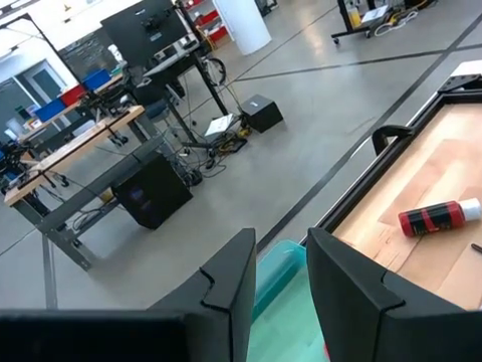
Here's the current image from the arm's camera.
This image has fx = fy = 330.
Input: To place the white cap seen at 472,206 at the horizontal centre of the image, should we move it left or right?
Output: left
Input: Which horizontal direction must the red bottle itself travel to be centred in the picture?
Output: left
